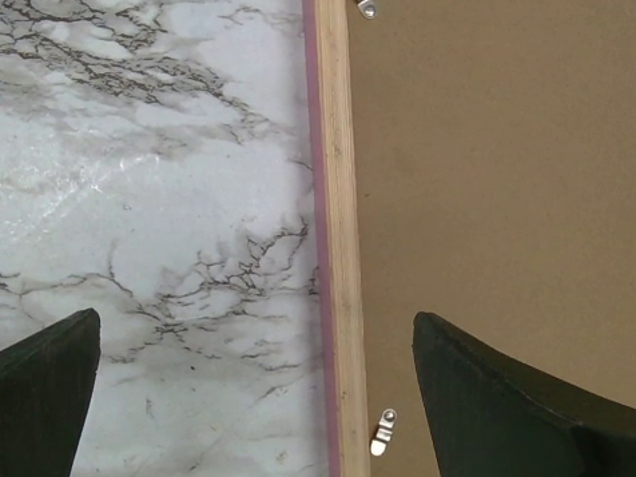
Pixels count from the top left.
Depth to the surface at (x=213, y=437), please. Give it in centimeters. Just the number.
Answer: 25
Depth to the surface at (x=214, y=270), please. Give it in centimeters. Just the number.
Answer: 25
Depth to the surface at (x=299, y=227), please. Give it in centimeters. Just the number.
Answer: 26
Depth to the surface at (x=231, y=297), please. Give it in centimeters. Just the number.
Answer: 25
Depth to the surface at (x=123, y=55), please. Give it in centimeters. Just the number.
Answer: 23
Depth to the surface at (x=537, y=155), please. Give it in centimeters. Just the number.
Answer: 29
